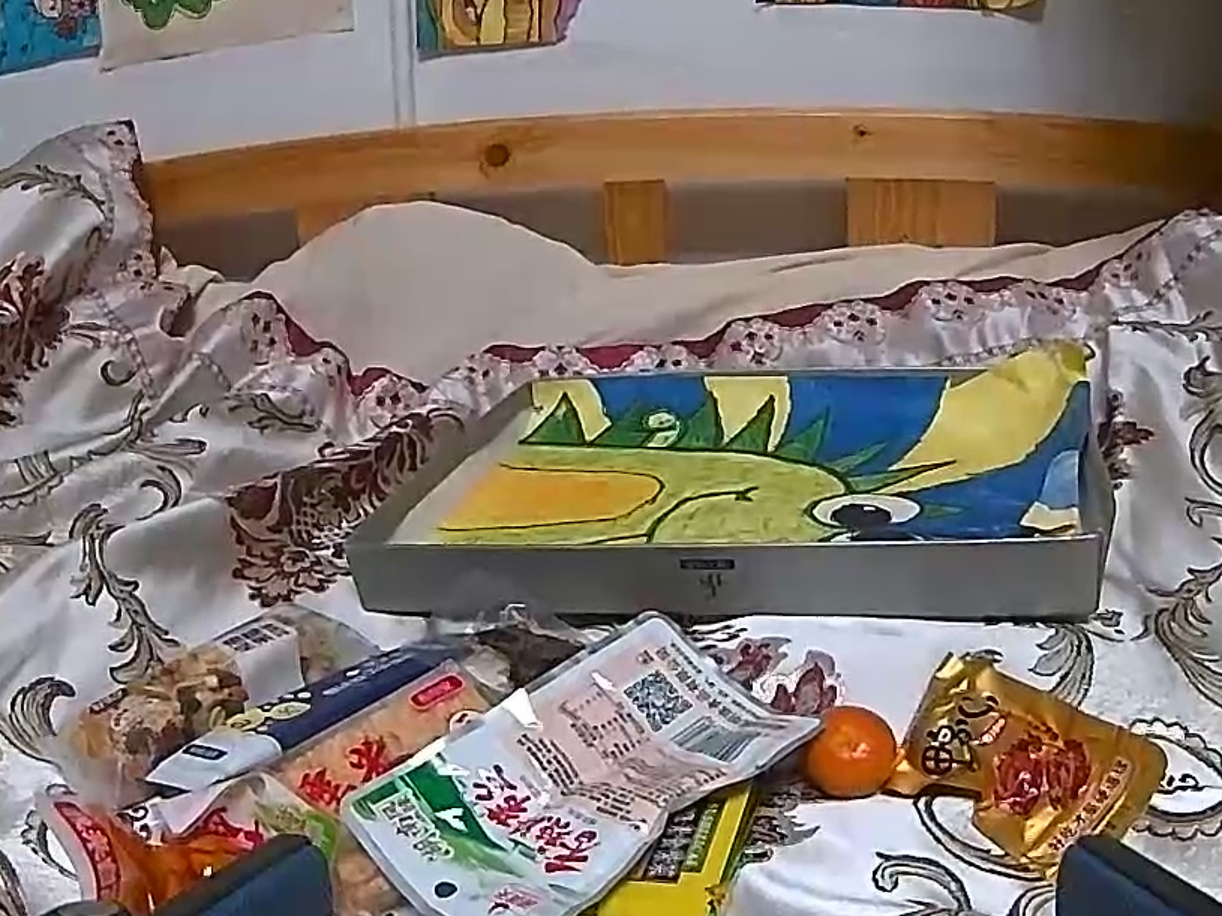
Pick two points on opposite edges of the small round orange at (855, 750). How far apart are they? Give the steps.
True span ~ 3.3 cm
Endpoints: (828, 797), (877, 714)
Apparent span = sqrt((877 - 828)**2 + (797 - 714)**2) = 96 px
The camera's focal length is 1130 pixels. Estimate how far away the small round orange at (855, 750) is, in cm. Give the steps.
Depth = focal length * true span / apparent span = 1130 * 3.3 / 96 = 38.8 cm
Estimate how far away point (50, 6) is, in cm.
79.5
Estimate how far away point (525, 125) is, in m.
0.788
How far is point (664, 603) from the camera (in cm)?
47.2
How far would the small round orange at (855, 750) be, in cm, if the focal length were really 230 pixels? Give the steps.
Depth = focal length * true span / apparent span = 230 * 3.3 / 96 = 7.9 cm
